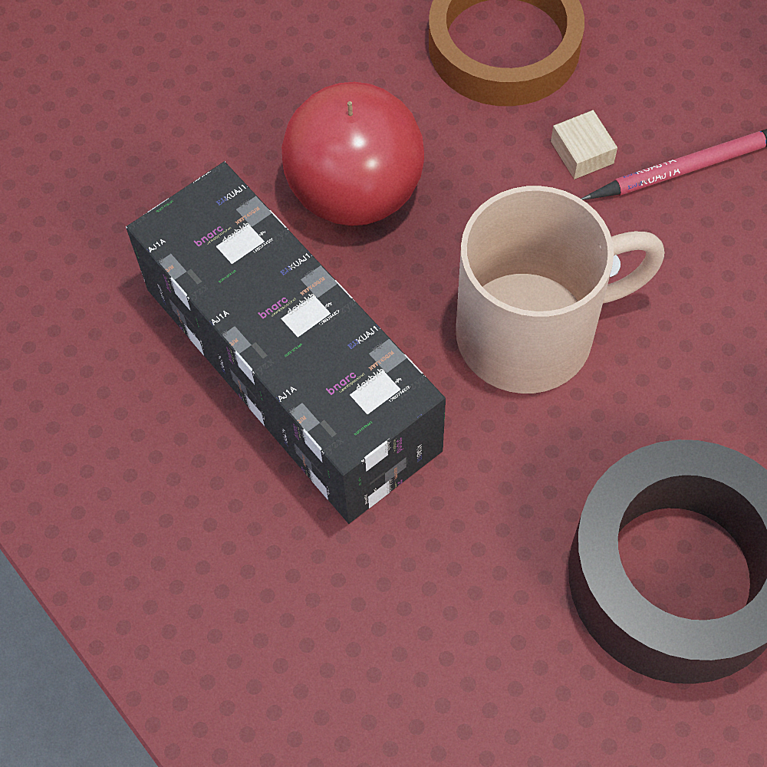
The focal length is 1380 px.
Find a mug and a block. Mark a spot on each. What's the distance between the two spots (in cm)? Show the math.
Mug: at (539, 273), depth ~ 80.3 cm
Block: at (584, 144), depth ~ 82.8 cm
Difference across the image ~ 8.5 cm
Depth difference = 82.8 - 80.3 = 2.5 cm
Distance = sqrt(difference across the image**2 + depth difference**2) = sqrt(8.5**2 + 2.5**2) = 8.9 cm
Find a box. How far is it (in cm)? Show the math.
Position in the image: (289, 340)
Edges: (170, 197), (410, 476)
Size in the image = sqrt((410 - 170)**2 + (476 - 197)**2) = 368 px
True size ~ 20.1 cm
Distance from the camera = focal length * true size / size in the image = 1380 * 20.1 / 368 = 75.4 cm
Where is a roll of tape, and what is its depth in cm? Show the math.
Position in the image: (620, 606)
Edges: (667, 441), (667, 681)
Size in the image = 681 - 441 = 240 px
True size ~ 12.2 cm
Distance from the camera = focal length * true size / size in the image = 1380 * 12.2 / 240 = 70.2 cm
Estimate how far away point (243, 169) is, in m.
0.85
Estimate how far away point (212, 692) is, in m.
0.71
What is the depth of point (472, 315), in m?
0.73
